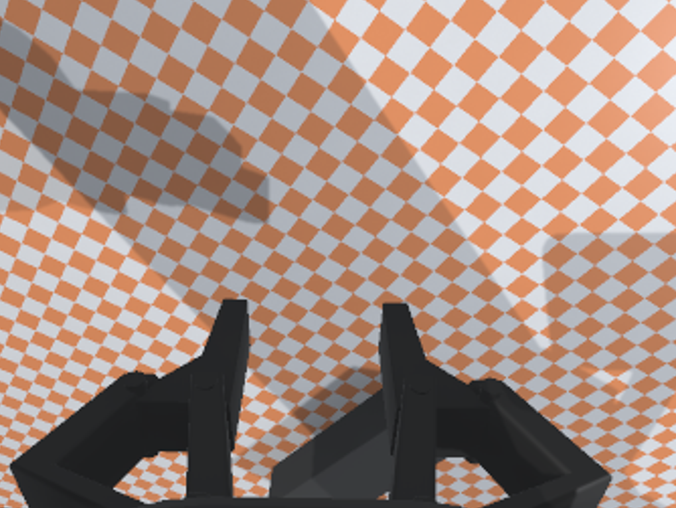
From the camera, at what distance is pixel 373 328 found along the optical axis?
211mm

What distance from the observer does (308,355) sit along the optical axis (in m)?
0.221

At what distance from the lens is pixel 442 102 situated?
6.21 inches

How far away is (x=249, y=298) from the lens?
20.5cm

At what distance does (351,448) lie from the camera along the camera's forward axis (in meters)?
0.225

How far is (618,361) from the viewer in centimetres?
21.6

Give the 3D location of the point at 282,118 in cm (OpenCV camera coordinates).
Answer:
(-1.6, -3.9, 16.2)

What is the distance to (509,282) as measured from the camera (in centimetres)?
19.5

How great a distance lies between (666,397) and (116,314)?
215 mm

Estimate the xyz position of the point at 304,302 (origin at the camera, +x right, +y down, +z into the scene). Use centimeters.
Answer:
(-1.2, 1.8, 20.5)

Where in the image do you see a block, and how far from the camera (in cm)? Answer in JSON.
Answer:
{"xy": [341, 458], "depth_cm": 22.7}

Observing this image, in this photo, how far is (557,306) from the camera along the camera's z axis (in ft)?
0.659
